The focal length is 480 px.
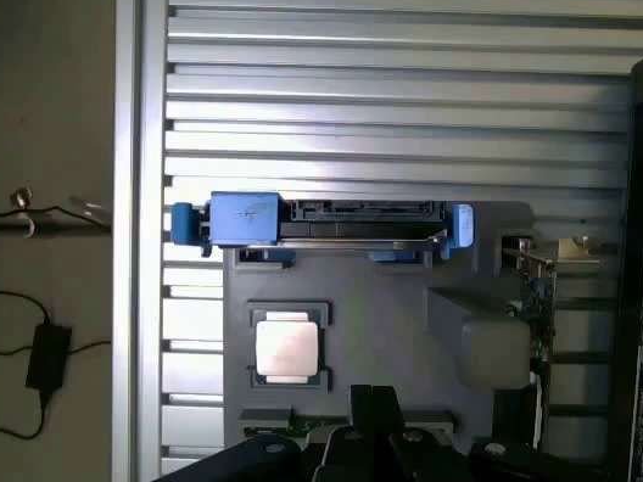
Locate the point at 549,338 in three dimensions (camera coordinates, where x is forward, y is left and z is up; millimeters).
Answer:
(254, -124, -53)

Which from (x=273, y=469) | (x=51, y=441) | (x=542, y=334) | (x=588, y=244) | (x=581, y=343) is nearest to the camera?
(x=273, y=469)

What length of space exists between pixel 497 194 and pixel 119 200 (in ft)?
0.89

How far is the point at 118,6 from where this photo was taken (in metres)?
0.35

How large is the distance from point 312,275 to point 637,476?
0.873ft

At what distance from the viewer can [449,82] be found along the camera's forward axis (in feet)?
1.12

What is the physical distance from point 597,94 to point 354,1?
0.18 m

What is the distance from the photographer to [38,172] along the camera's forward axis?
4.011 feet

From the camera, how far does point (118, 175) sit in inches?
13.85

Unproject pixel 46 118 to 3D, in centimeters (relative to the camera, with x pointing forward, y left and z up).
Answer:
(122.3, 68.7, 30.6)

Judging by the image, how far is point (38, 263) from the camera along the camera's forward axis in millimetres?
1213

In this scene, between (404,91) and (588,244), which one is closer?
(588,244)

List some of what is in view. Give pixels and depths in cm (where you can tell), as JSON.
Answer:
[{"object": "ram", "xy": [300, 426]}, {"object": "silver processor chip", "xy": [284, 347], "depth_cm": 32.5}]

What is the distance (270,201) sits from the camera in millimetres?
186

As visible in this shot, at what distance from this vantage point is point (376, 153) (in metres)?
0.34

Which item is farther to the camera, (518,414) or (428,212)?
(518,414)

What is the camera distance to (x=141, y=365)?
0.35 m

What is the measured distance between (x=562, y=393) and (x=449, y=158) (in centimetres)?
18.9
